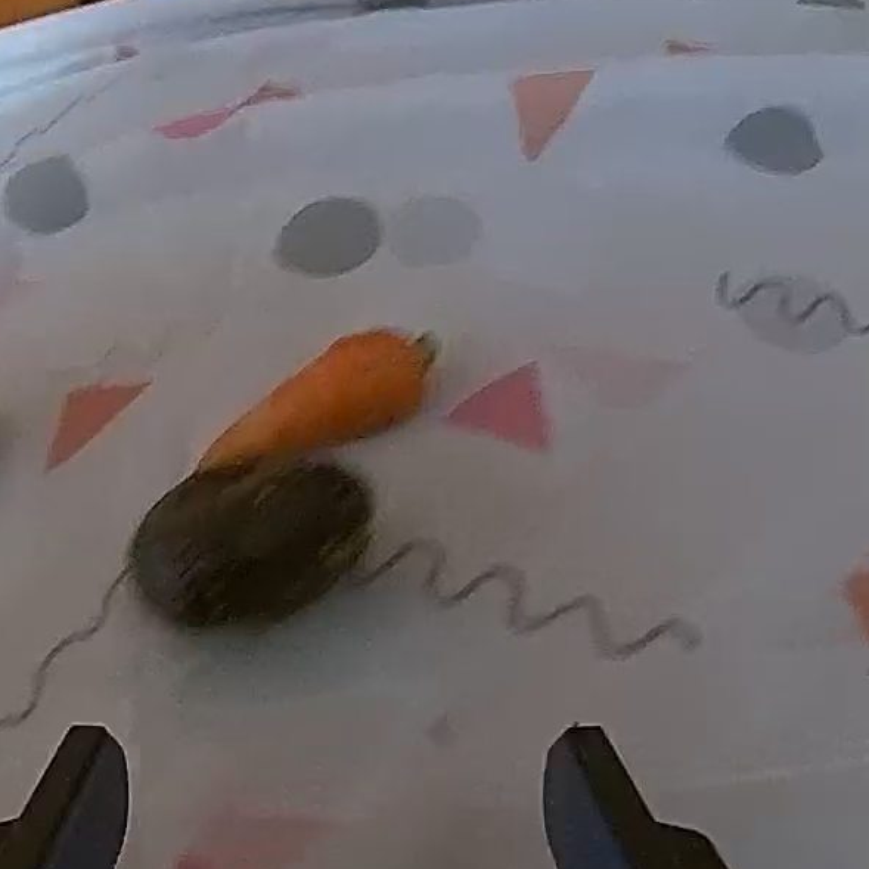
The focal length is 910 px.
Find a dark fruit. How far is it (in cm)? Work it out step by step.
Location: (242, 539)
Endpoints: (132, 543), (366, 543)
Size in pixels = 366 - 132 = 234 px
Actual size ≈ 4.3 cm
Depth = focal length · actual size / size in pixels = 910 · 4.3 / 234 = 16.7 cm
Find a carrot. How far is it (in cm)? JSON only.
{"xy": [365, 385], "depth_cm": 19.6}
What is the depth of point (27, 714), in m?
0.168
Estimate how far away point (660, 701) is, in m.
0.147
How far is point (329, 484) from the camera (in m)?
0.156
